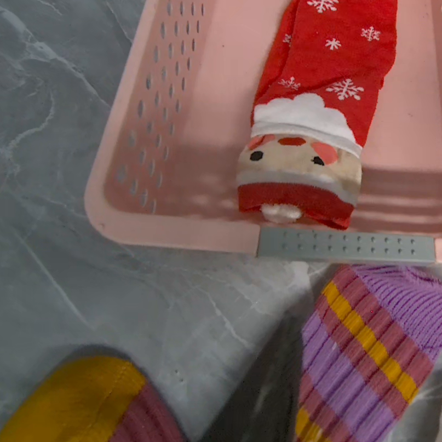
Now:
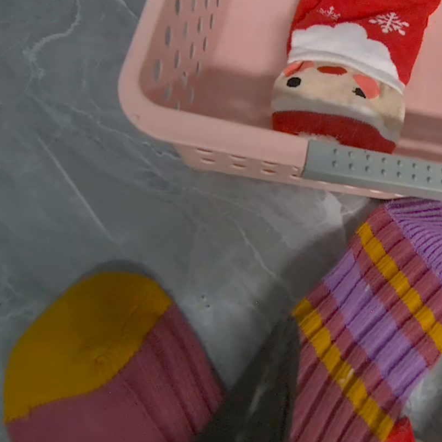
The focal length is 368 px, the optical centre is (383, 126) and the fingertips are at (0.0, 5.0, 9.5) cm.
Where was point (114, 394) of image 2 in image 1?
out of view
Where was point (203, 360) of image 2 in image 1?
[177, 436]
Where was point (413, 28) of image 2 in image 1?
[367, 92]
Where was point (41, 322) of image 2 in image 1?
[19, 414]
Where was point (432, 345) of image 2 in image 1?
[399, 396]
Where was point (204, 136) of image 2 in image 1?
[164, 235]
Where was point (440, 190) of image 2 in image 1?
[384, 258]
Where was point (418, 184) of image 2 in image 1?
[363, 256]
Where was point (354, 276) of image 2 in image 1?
[321, 336]
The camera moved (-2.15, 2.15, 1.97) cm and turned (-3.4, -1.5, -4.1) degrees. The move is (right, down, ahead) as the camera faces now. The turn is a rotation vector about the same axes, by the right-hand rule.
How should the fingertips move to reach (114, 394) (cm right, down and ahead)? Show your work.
Same point in image 1: out of view, so can't triangulate
Depth by eye ≈ 14.7 cm
Right of the camera ≈ -10.8 cm
Down from the camera ≈ 10.1 cm
From the fingertips = (right, down, depth) − fingertips = (-10.8, 10.1, 14.7) − (0.0, 5.0, 9.5) = (-10.8, 5.1, 5.2) cm
Is that point where the fingertips would close? no
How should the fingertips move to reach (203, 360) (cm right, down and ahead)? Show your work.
Same point in image 1: (177, 436)
Lens distortion: small
Corrected for the turn = (177, 436) rotated by (3.4, 1.5, 4.1) degrees = (179, 382)
Parallax in x = 179 − 203 = -24 px
Pixels from centre = 179 − 383 = -204 px
Depth = (focal length × move right − pixels from centre × move ahead) / parallax = (368 × (-2.15) − (-204) × 1.97) / (-24) = (-791.2 − (-401.88)) / (-24) = -389.32 / (-24) = 16.2 cm
Right of the camera ≈ -7.9 cm
Down from the camera ≈ 9.7 cm
From the fingertips = (right, down, depth) − fingertips = (-7.9, 9.7, 16.2) − (0.0, 5.0, 9.5) = (-7.9, 4.7, 6.7) cm
Is that point where the fingertips would close? no
